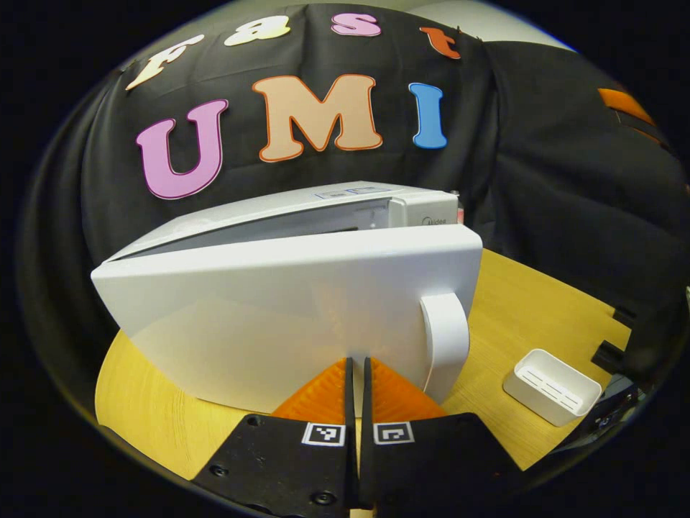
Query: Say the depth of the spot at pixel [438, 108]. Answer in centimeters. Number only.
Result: 54.9
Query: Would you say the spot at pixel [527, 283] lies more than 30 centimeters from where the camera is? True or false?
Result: True
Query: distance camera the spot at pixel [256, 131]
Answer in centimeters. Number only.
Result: 46.4
